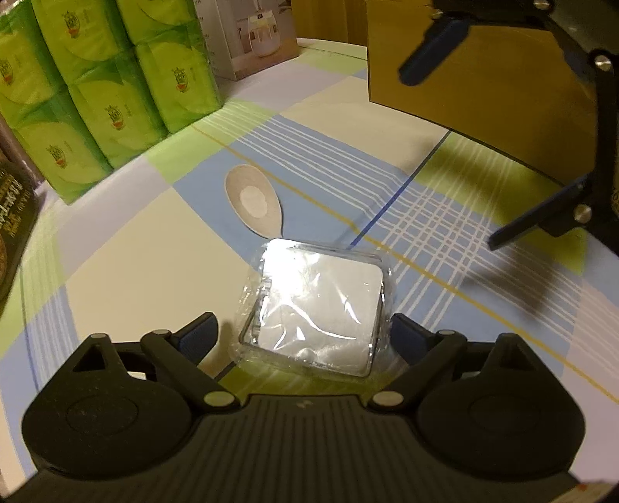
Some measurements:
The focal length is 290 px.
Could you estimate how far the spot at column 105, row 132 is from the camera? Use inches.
10
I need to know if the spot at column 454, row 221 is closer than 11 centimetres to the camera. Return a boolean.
false
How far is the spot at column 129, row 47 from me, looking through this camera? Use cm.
21
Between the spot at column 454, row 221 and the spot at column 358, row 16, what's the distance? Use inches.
33
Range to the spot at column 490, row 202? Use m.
0.20
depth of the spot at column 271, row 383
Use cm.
15
